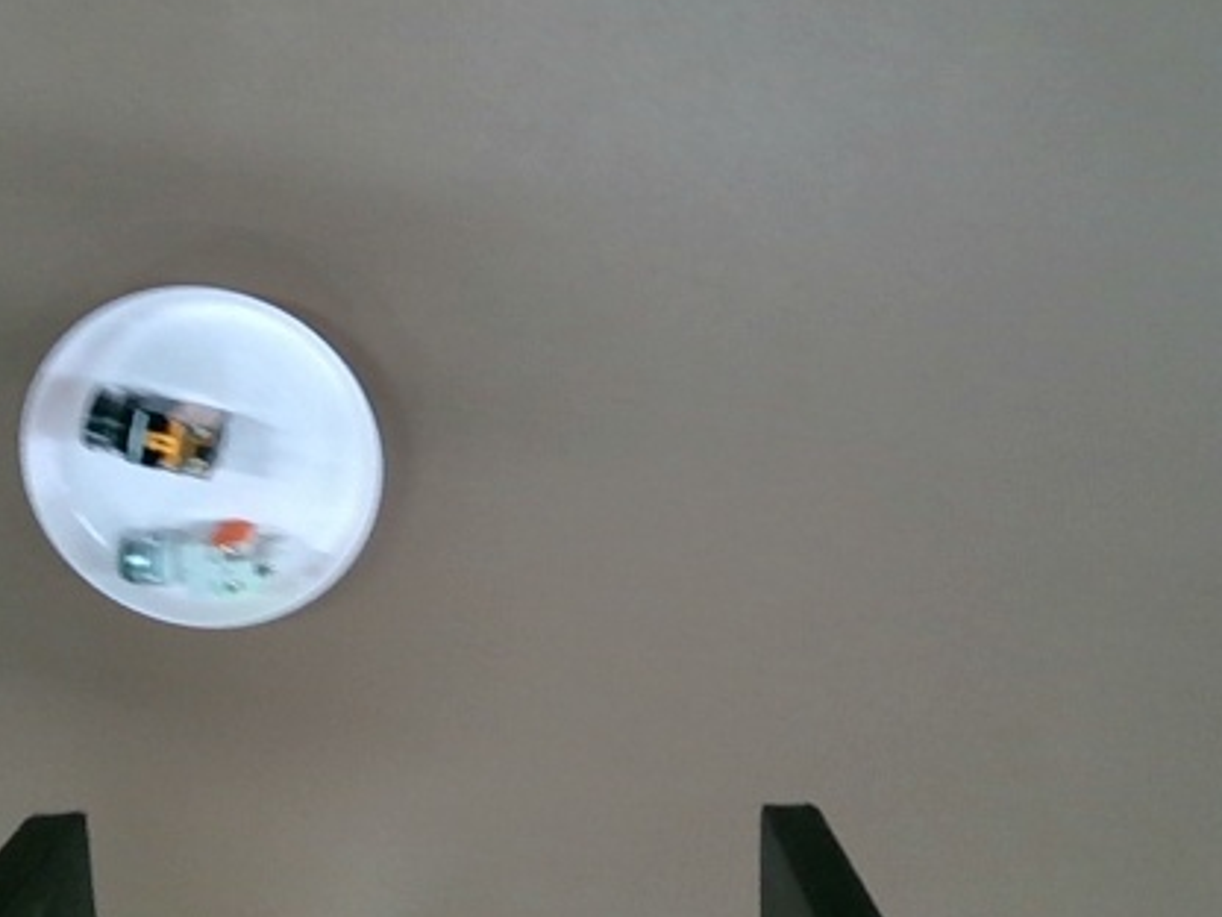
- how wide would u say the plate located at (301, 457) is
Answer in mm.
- Around 187 millimetres, I'd say.
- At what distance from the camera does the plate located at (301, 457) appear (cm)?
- It's about 59.9 centimetres away.
